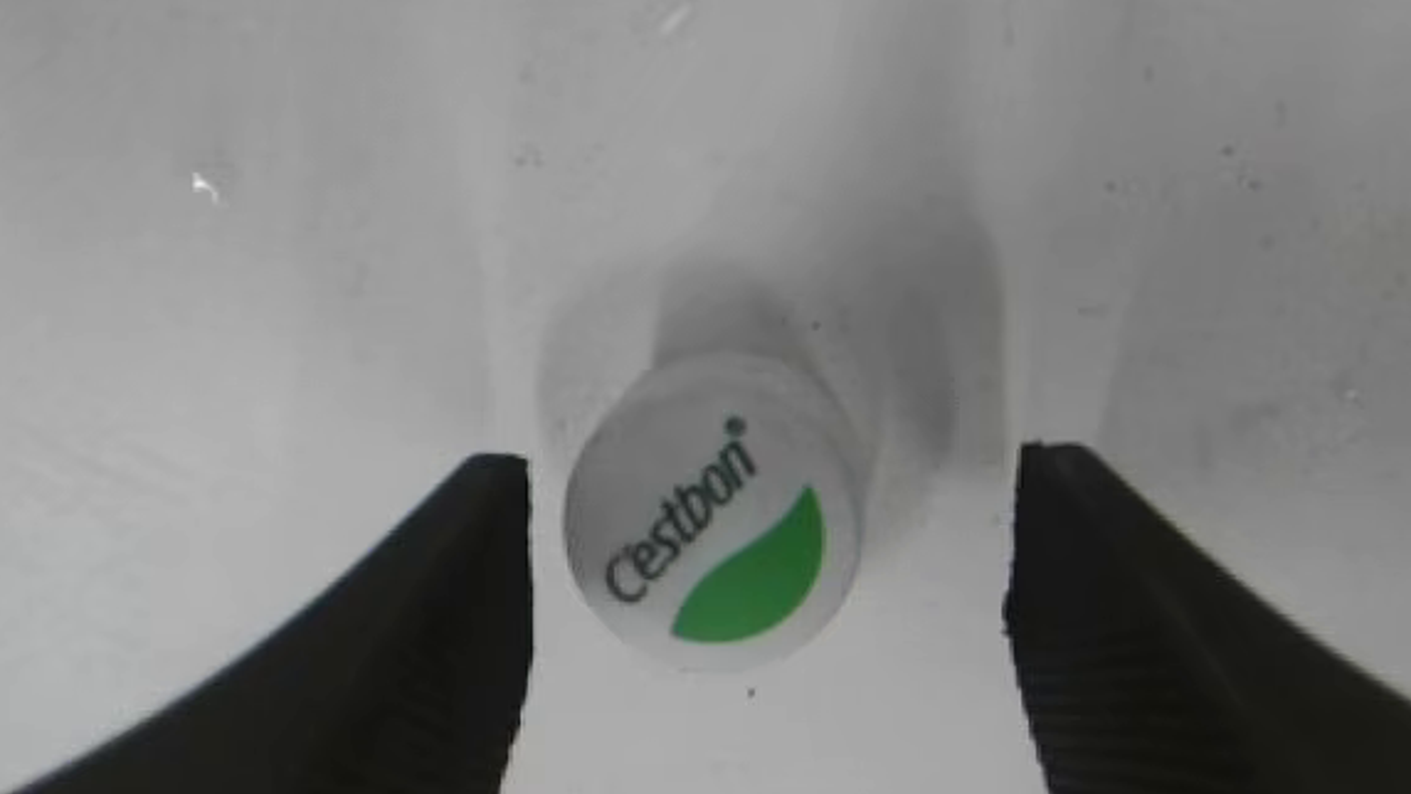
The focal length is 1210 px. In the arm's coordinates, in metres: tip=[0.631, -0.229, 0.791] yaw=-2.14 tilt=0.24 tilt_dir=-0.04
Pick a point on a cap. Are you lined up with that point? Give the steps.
Cap: at (711, 543)
Spot straight below the gripper: (776, 539)
Gap right in the image ≈ -0.006 m
Gap up in the image ≈ 0.000 m
Image right, in the arm's axes = (cos(yaw), sin(yaw)) = (cos(-2.14), sin(-2.14)) = (-0.539, -0.842)
Image up, in the arm's axes = (-sin(yaw), cos(yaw)) = (0.842, -0.539)
Move = gap right * image right + gap up * image up = -0.006 * (-0.539, -0.842) + 0.000 * (0.842, -0.539) = (0.003, 0.005) m
New position = tip + move = (0.631, -0.229) + (0.003, 0.005) = (0.634, -0.224) m
Length of the move = sqrt(0.003^2 + 0.005^2) = 0.006 m
Lined up (within 0.02 m)? 0.006 < 0.02, so yes
